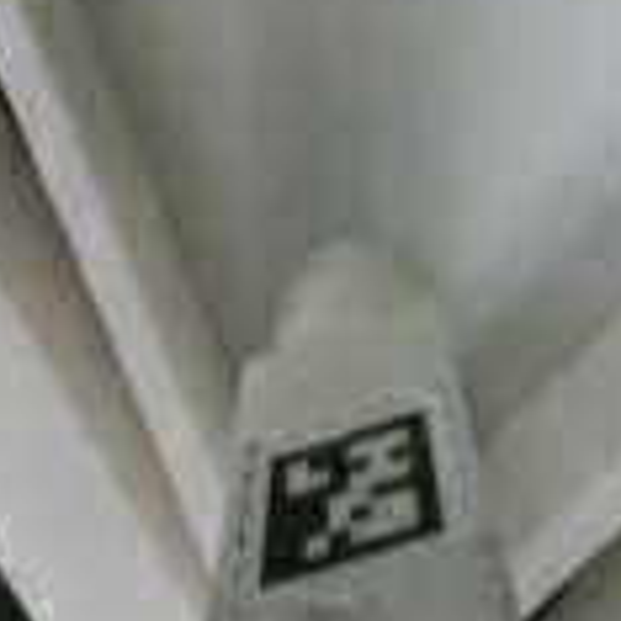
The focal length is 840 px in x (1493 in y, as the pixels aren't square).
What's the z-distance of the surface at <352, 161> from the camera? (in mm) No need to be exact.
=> 151mm
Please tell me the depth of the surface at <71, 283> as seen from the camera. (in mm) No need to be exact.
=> 139mm
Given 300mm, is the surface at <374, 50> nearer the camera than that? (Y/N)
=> Y
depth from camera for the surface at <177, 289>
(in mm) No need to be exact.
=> 148mm
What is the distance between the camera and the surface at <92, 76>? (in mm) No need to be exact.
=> 143mm
